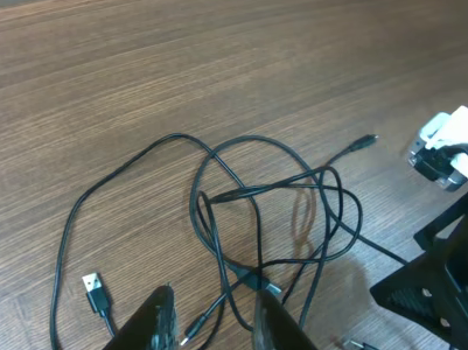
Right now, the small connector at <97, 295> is 229 millimetres from the gripper tips.
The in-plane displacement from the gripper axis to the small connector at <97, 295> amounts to 94 millimetres left and 144 millimetres down.
